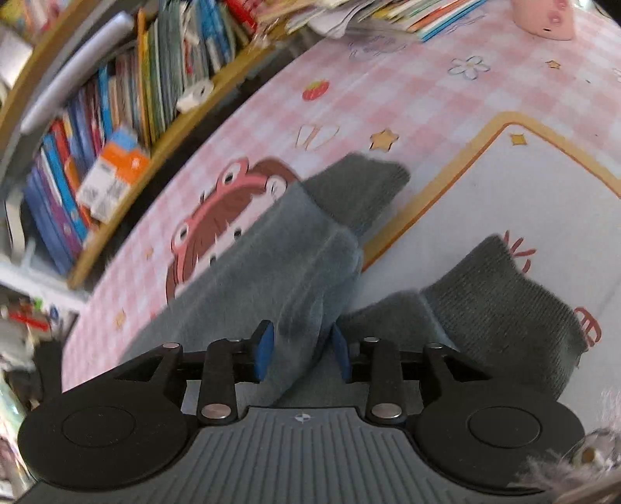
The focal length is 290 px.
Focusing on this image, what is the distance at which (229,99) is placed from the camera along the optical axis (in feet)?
1.94

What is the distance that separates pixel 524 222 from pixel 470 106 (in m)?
0.11

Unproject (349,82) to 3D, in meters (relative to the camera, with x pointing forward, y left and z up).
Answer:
(0.277, -0.056, 0.195)

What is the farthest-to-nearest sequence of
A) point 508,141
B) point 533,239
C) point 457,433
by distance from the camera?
point 508,141 > point 533,239 > point 457,433

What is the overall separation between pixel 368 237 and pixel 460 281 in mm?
80

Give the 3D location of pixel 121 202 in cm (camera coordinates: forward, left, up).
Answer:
(43.1, 31.1, 9.6)

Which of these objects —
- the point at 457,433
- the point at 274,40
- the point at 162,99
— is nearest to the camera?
the point at 457,433

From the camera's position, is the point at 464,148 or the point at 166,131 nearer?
the point at 464,148

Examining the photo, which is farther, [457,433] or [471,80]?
[471,80]

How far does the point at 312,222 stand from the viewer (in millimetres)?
182

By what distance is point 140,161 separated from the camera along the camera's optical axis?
408mm

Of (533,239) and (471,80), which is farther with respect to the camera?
(471,80)

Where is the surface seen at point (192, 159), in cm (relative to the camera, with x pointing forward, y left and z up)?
(40.8, 16.5, 15.2)

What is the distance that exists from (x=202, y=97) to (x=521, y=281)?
1.487ft

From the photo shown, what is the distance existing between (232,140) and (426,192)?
27.3cm

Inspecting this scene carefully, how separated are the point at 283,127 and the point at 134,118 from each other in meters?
0.30

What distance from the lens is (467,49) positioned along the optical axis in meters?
0.20

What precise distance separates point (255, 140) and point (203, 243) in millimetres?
138

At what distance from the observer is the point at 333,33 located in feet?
0.88

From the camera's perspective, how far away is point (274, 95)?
0.35 meters

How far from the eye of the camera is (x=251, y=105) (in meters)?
0.38

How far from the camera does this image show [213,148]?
1.261ft

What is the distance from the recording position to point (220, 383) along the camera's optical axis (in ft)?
0.22
